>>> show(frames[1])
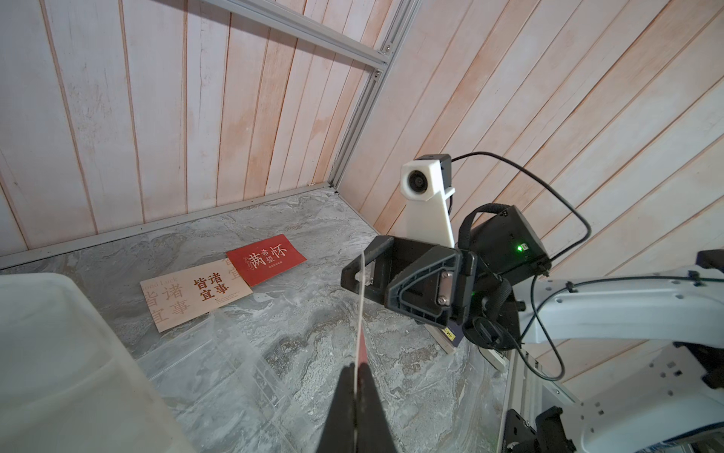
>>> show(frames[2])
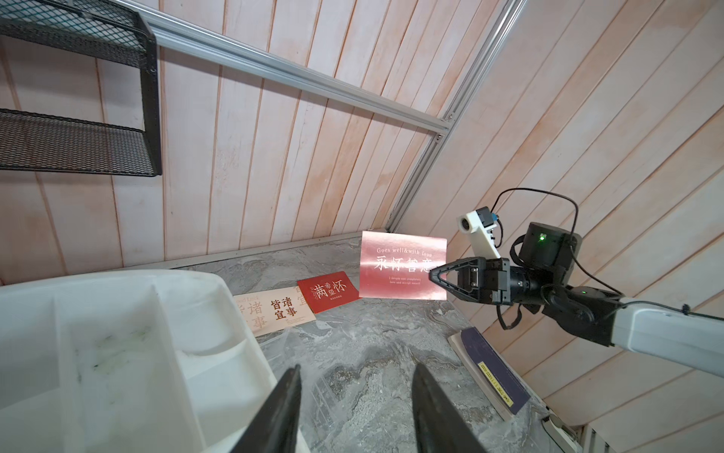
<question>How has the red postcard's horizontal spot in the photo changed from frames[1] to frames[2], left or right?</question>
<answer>Right.</answer>
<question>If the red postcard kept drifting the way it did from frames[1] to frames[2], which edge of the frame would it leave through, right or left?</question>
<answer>Right.</answer>
